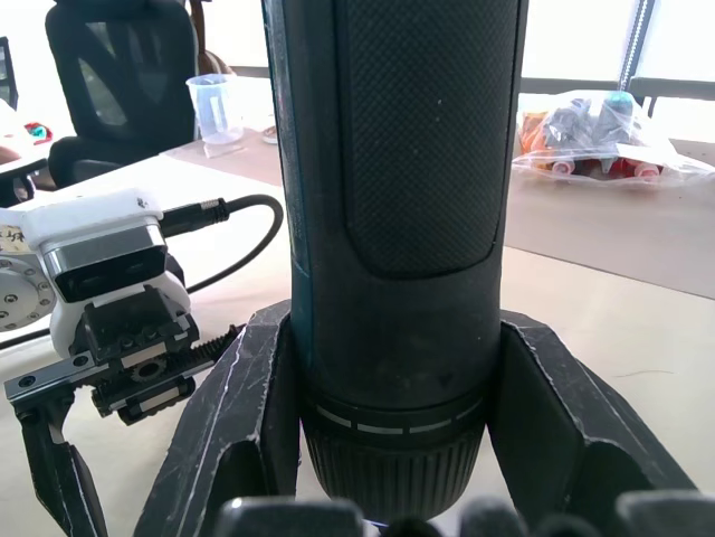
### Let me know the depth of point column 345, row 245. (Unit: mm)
64mm.

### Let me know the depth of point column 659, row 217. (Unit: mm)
438mm.

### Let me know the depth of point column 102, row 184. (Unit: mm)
623mm.

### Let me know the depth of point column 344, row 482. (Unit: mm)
86mm.

